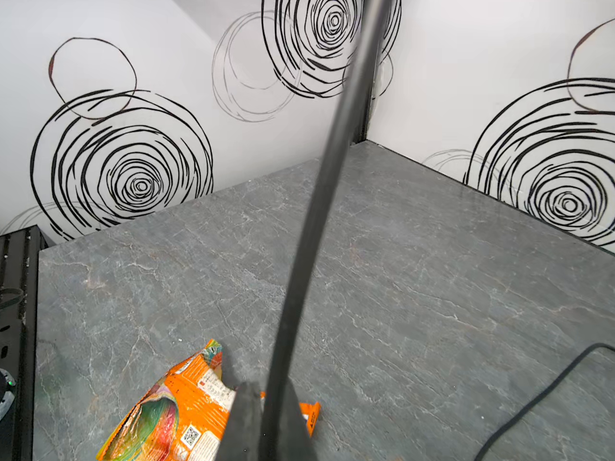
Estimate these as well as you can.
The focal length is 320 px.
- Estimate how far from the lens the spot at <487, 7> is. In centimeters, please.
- Around 56.6 centimeters
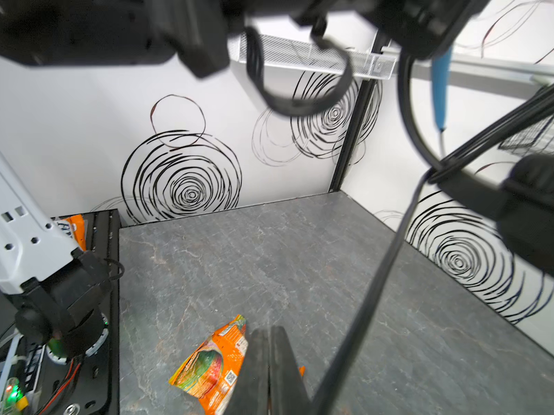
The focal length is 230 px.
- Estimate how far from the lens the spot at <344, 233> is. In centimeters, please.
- Around 66.1 centimeters
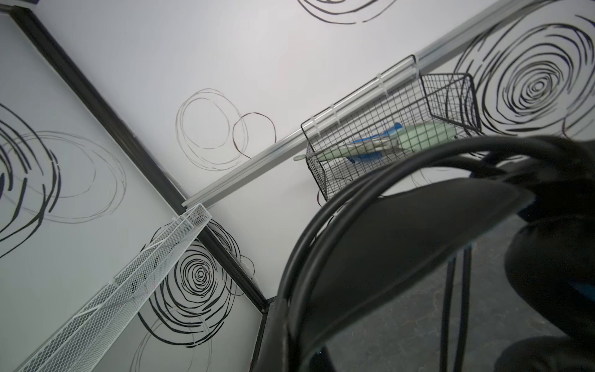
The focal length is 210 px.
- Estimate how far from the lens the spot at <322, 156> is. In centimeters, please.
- Around 35.9 centimeters
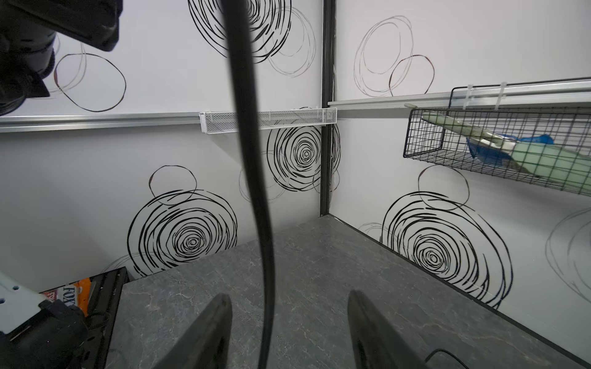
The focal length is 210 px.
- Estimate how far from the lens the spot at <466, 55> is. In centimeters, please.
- Around 44.8 centimeters
